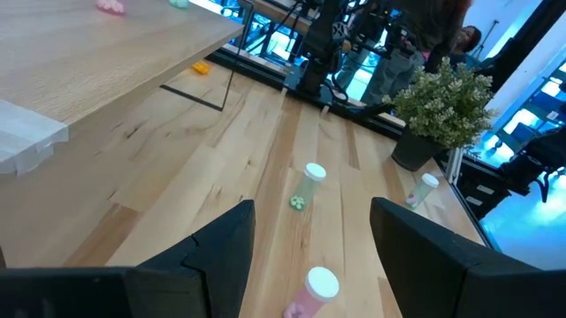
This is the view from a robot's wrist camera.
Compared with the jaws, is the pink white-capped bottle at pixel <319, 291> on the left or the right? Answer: right
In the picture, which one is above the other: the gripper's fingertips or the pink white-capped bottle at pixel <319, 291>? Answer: the gripper's fingertips
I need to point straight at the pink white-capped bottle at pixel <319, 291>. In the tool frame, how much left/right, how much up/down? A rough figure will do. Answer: 2 cm right and 11 cm down
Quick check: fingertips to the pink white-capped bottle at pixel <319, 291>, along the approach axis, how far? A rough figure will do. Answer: 7 cm
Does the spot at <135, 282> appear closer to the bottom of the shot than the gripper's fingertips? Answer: yes
